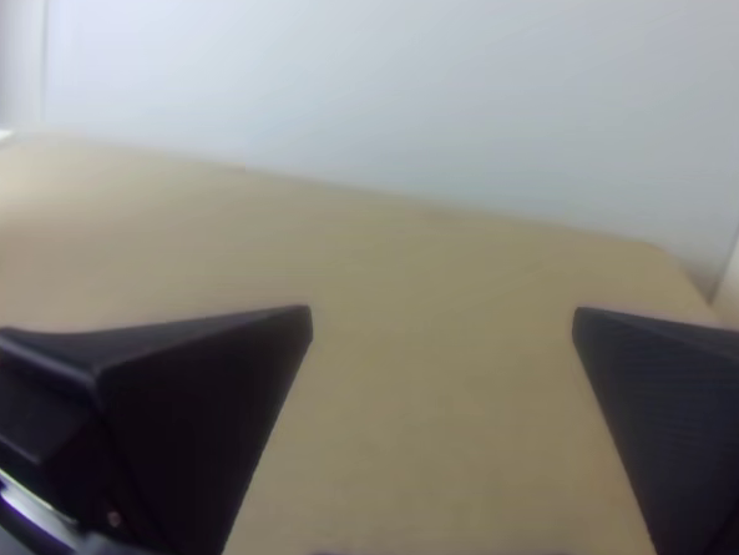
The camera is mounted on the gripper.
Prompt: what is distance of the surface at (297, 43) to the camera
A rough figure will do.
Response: From where the picture was taken, the surface at (297, 43) is about 67 centimetres away.

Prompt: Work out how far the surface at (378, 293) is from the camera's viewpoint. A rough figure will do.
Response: The photo places the surface at (378, 293) at a depth of 36 centimetres.

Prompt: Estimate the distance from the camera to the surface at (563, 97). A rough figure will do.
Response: Looking through the camera, the surface at (563, 97) is about 59 centimetres away.

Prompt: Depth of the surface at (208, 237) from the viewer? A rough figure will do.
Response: Relative to the camera, the surface at (208, 237) sits at a depth of 42 centimetres.

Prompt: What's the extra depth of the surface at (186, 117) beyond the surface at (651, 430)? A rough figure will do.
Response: The surface at (186, 117) is more remote from the camera than the surface at (651, 430) by 74 centimetres.

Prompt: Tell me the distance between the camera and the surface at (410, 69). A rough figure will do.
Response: Measured from the camera, the surface at (410, 69) is 64 centimetres away.

